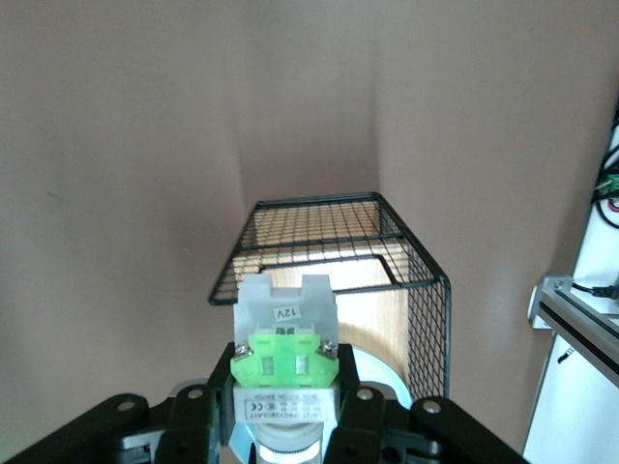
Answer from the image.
whats closer to the camera point (496, 142) or point (499, 385)
point (496, 142)
Need the farther of point (135, 43) and point (548, 243) from the camera.
point (548, 243)
9 in — is point (352, 106) closer than that to the camera? (Y/N)
N
Find the depth of point (548, 35).
16.4 in
So how far away from us is point (127, 173) in this picture?
18.1 in
